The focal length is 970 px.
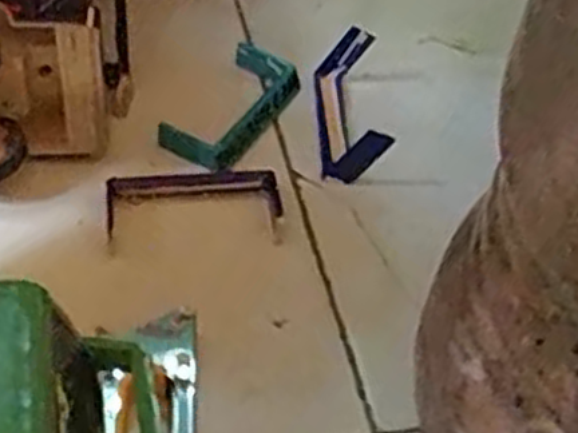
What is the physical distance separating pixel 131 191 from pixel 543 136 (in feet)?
1.110

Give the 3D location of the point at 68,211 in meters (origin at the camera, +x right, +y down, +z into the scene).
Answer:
(-0.134, -0.003, 0.582)

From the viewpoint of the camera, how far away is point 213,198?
605 mm

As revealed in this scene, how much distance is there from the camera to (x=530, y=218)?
1.055 ft

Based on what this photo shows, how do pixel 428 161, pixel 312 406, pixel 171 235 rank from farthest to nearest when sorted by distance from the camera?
1. pixel 428 161
2. pixel 171 235
3. pixel 312 406

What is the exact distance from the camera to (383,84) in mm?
698

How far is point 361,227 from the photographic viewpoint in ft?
2.015

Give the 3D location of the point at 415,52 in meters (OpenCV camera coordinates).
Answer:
(0.094, -0.122, 0.722)

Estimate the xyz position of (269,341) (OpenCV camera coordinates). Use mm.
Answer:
(-11, 69, 547)

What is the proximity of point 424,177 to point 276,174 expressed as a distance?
9.9cm

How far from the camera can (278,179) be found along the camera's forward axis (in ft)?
2.057

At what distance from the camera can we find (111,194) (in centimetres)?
58.5

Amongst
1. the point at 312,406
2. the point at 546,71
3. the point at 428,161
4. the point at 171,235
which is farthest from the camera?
the point at 428,161

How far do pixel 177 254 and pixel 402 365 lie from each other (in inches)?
5.63

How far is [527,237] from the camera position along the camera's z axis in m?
0.327

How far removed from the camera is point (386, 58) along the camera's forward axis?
714 mm

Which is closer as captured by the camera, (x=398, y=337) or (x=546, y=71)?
(x=546, y=71)

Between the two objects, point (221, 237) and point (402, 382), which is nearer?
point (402, 382)

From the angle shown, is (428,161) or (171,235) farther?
(428,161)

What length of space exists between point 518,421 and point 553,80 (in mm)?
139

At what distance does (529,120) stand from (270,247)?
0.295m

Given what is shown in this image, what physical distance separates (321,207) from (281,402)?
0.474ft

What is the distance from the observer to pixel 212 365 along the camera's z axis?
530 millimetres
